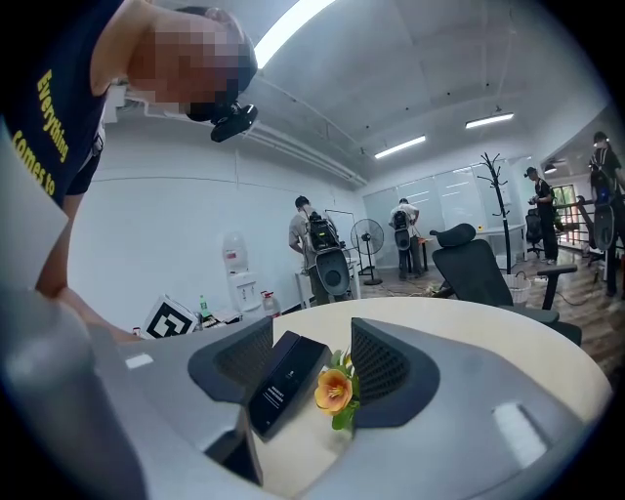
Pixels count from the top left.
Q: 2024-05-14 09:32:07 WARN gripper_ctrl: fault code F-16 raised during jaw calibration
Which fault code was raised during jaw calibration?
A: F-16
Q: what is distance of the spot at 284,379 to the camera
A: Approximately 0.7 feet
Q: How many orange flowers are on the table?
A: One
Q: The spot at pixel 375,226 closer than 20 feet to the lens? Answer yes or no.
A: Yes
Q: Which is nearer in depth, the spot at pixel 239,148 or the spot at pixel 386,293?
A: The spot at pixel 239,148
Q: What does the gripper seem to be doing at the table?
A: Picking up a dark box
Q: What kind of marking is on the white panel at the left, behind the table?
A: A black-and-white square marker pattern
